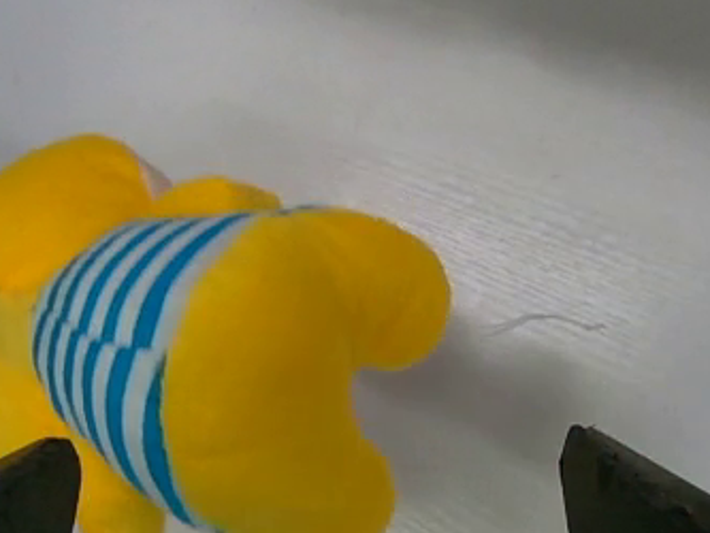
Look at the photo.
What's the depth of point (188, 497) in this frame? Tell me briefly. 175 mm or so.
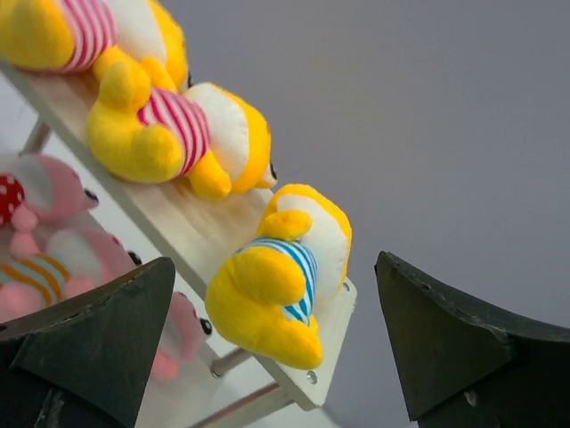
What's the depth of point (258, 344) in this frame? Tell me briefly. 246 mm or so.
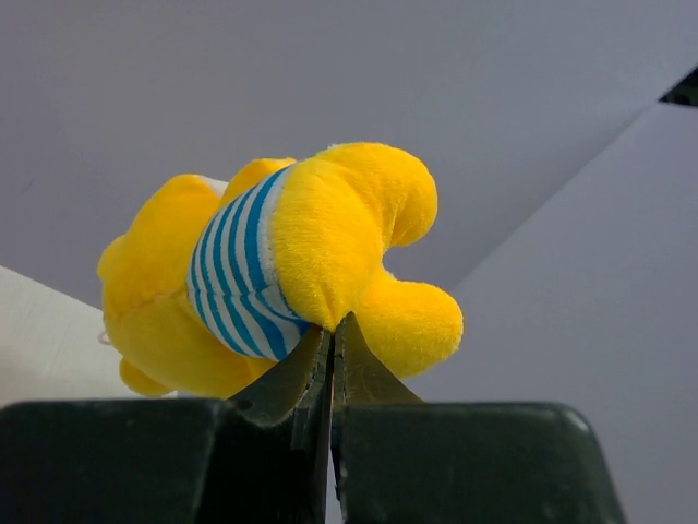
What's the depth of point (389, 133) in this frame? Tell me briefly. 531 mm or so.
